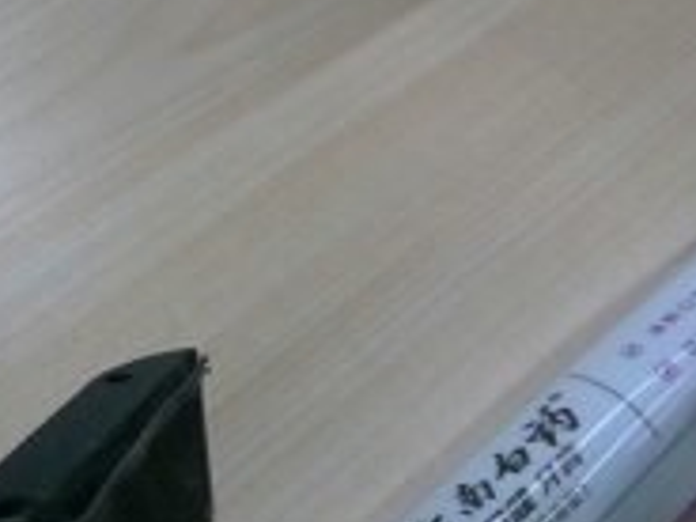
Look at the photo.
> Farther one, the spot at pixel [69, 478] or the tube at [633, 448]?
the tube at [633, 448]
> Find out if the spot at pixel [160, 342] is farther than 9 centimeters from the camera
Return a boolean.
true
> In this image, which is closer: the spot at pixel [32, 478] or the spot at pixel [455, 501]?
the spot at pixel [32, 478]
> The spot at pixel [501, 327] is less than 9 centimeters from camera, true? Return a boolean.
false
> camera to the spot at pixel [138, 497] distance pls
~7.9 centimeters
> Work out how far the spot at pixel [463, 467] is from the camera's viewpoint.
~11.8 centimeters
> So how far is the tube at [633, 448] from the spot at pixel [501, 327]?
~5.0 centimeters
